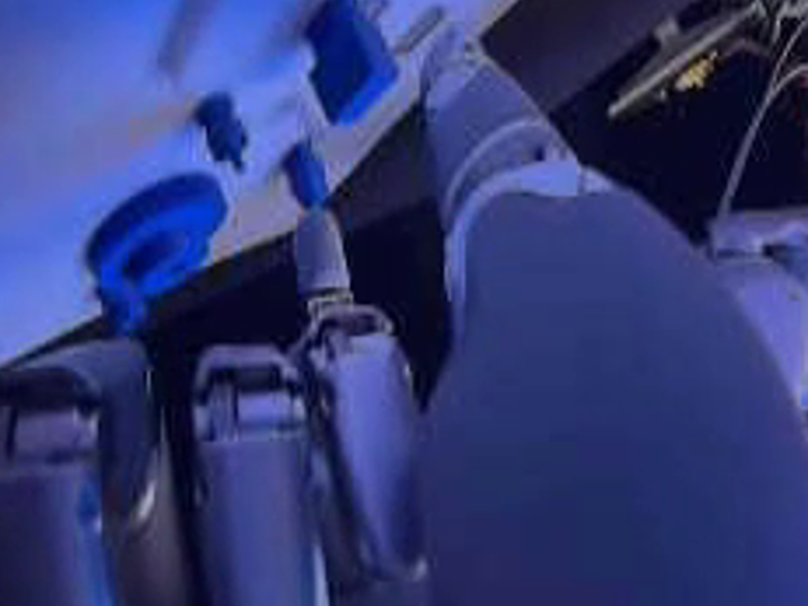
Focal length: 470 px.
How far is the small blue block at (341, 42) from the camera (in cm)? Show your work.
Actual span ≈ 3.1 cm
Edge pixels: (326, 3), (369, 110)
Span in the image = √((369 - 326)² + (110 - 3)²) = 115 px
Distance from the camera = focal length · actual span / span in the image = 470 · 3.1 / 115 = 12.7 cm
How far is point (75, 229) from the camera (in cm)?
13.7
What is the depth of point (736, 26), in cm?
118.7
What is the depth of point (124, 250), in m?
0.155
